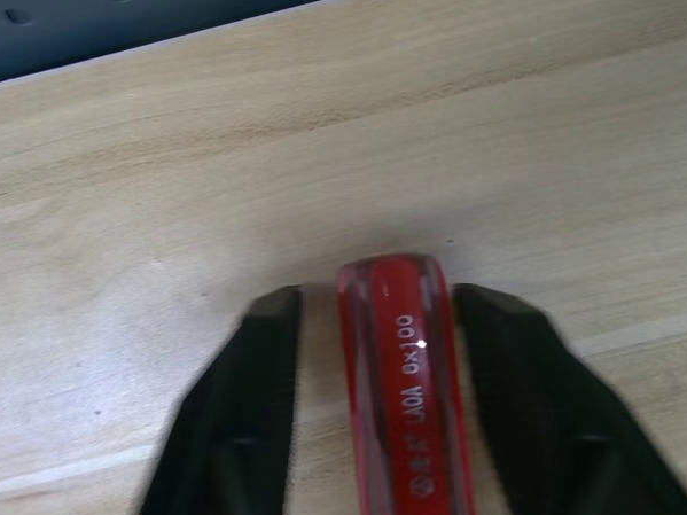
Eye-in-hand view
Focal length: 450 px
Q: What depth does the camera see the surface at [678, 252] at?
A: Looking through the camera, the surface at [678, 252] is about 0.108 m away.
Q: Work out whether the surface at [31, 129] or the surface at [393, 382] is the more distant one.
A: Between the surface at [31, 129] and the surface at [393, 382], the object deeper in the scene is the surface at [31, 129].
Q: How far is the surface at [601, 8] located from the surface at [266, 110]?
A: As the crow flies, the surface at [601, 8] to the surface at [266, 110] is 0.090 m.
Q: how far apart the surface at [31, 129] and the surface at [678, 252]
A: The distance separating the surface at [31, 129] and the surface at [678, 252] is roughly 0.171 m.
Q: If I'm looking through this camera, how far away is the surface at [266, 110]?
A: From the viewpoint of this photo, the surface at [266, 110] is 0.118 m away.
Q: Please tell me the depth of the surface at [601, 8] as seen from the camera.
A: Relative to the camera, the surface at [601, 8] sits at a depth of 0.115 m.
